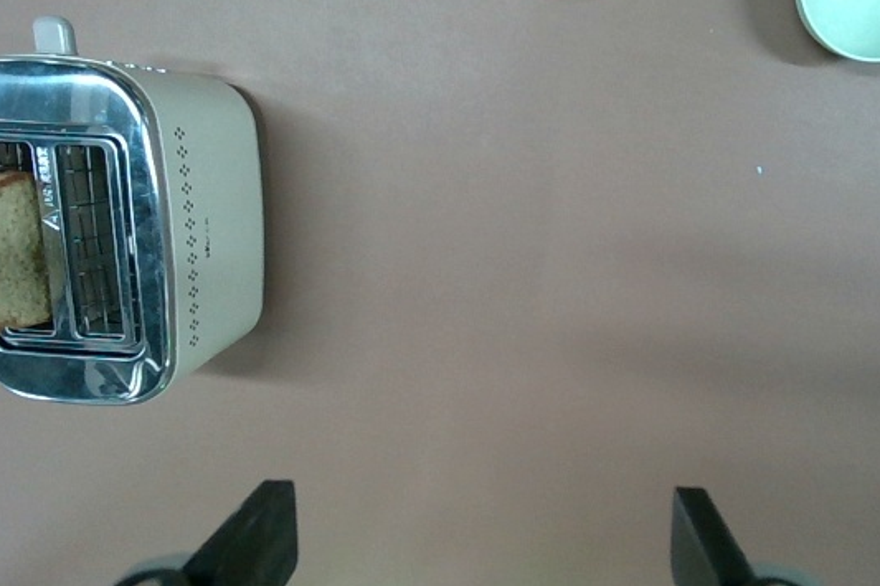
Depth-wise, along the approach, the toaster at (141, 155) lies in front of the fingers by 28.2 centimetres.
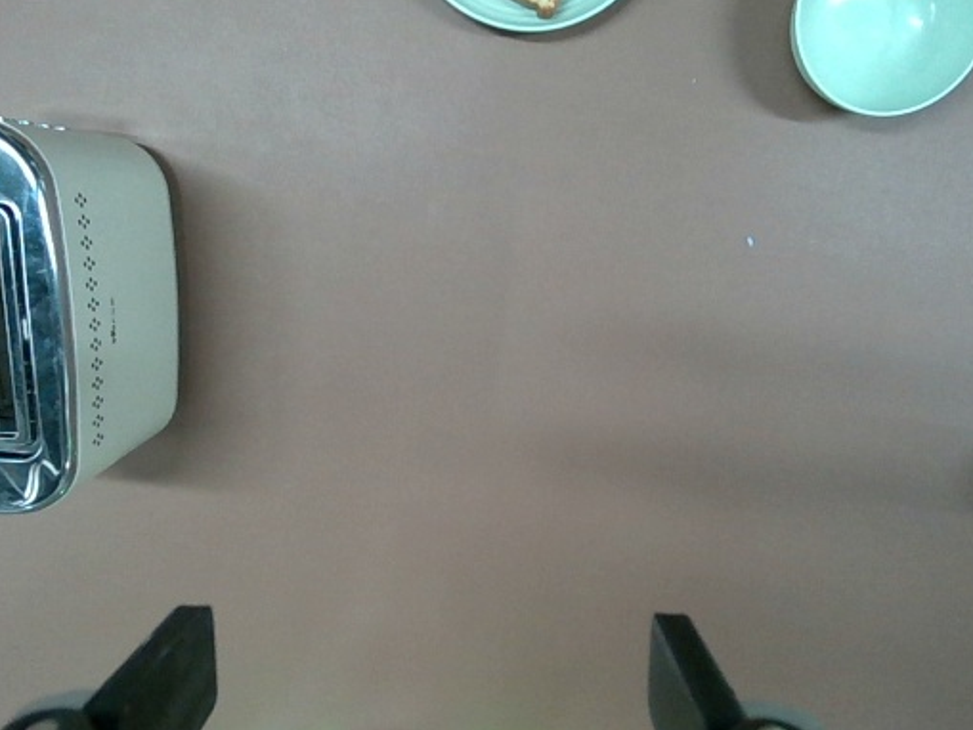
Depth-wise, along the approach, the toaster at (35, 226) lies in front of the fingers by 28.5 centimetres.
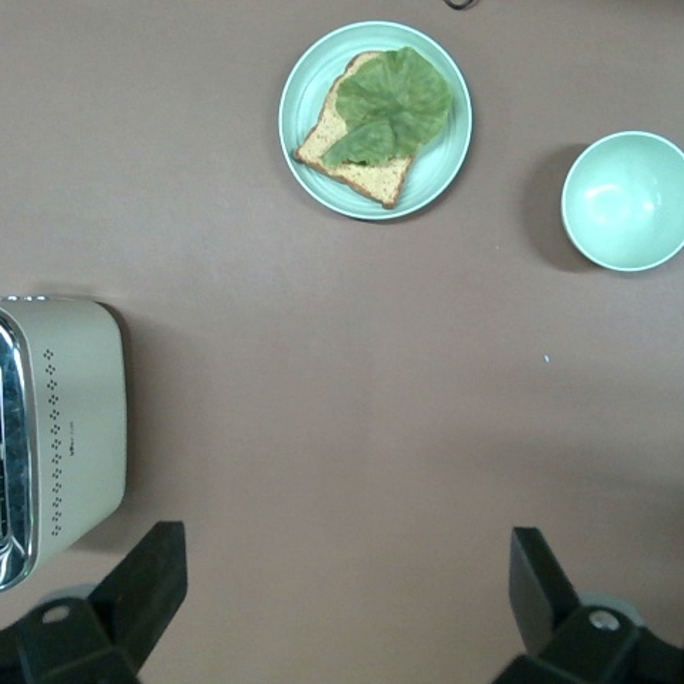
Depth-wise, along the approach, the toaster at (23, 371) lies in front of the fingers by 28.6 centimetres.
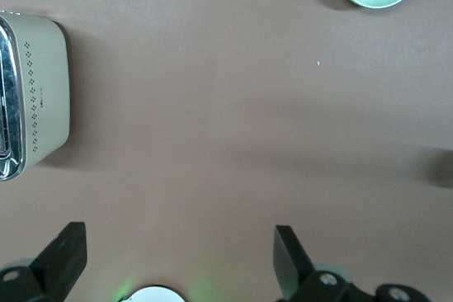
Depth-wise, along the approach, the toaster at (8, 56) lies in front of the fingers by 28.1 centimetres.
